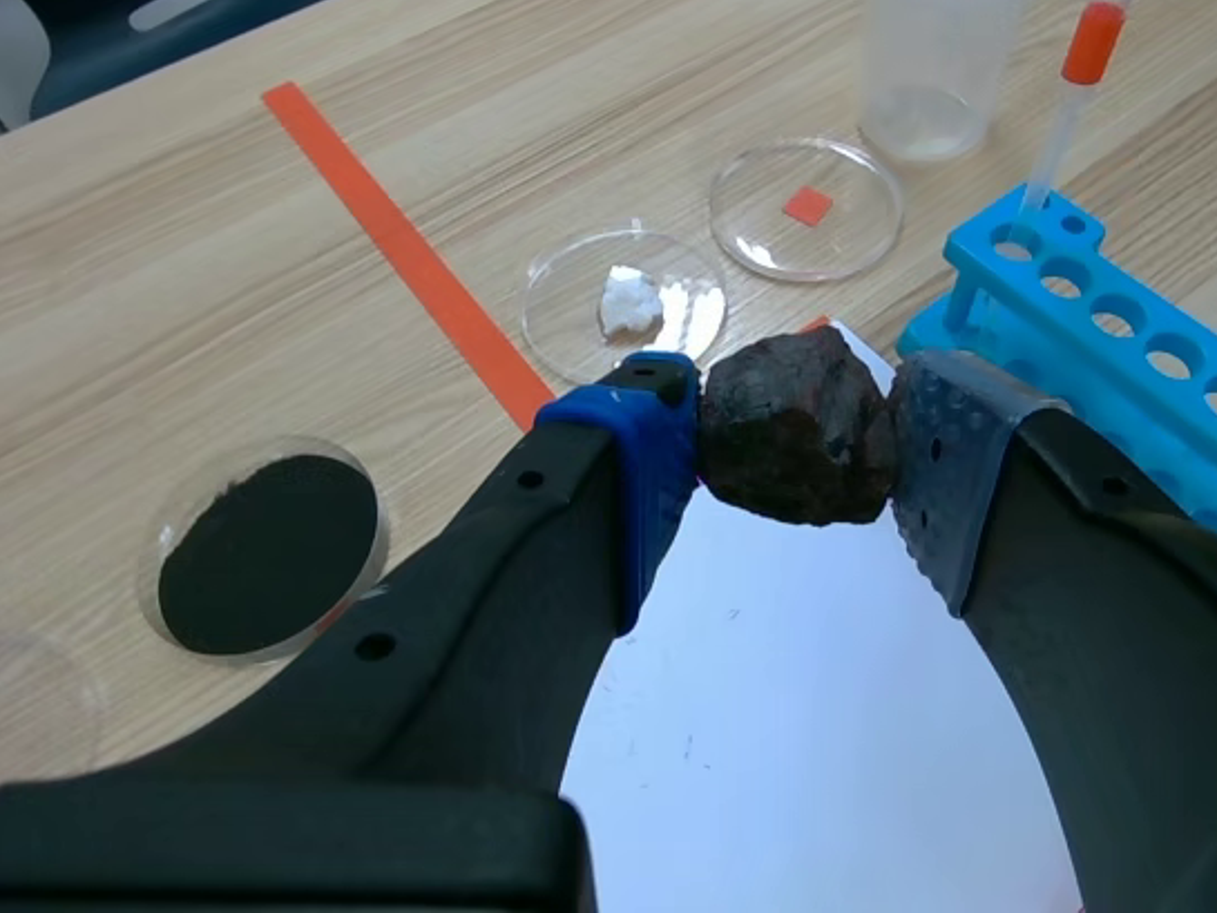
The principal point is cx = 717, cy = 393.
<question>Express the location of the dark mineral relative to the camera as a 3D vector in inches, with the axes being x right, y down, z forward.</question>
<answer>(0.5, 0.2, 5.4)</answer>
